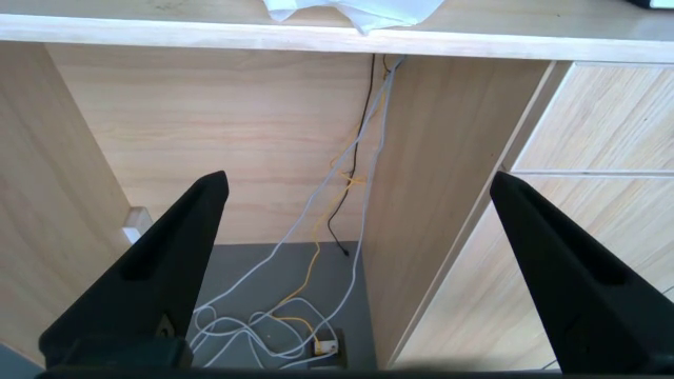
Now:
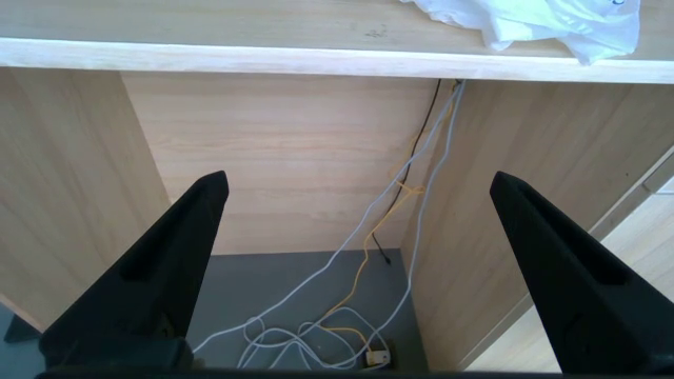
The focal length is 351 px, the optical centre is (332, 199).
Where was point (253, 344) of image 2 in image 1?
[202, 332]
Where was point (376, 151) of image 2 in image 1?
[320, 141]
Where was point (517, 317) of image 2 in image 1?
[428, 304]
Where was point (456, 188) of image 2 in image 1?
[391, 178]
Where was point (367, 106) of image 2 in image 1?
[303, 96]
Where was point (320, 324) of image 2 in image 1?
[271, 314]
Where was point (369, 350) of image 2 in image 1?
[316, 339]
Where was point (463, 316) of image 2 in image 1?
[396, 305]
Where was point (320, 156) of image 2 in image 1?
[265, 146]
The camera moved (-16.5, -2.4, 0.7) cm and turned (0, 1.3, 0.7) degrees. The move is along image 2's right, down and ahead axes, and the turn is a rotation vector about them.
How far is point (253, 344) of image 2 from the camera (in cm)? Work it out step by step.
Match in image 1: (202, 332)
Lens distortion: small
With the camera's turn undone = (202, 332) rotated by (0, -1.3, -0.7) degrees = (195, 335)
Parallax in x = 195 - 253 = -58 px
Pixels from centre = 195 - 332 = -137 px
Depth = (focal length × move right - pixels from centre × move ahead) / parallax = (351 × (-16.5) - (-137) × 0.7) / (-58) = (-5791.5 - (-95.9)) / (-58) = -5695.6 / (-58) = 98.2 cm
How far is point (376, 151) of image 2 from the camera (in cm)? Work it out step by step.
Match in image 1: (320, 141)
Lens distortion: small
With the camera's turn undone = (320, 141) rotated by (0, -1.3, -0.7) degrees = (311, 141)
Parallax in x = 311 - 376 = -65 px
Pixels from centre = 311 - 332 = -21 px
Depth = (focal length × move right - pixels from centre × move ahead) / parallax = (351 × (-16.5) - (-21) × 0.7) / (-65) = (-5791.5 - (-14.7)) / (-65) = -5776.8 / (-65) = 88.9 cm
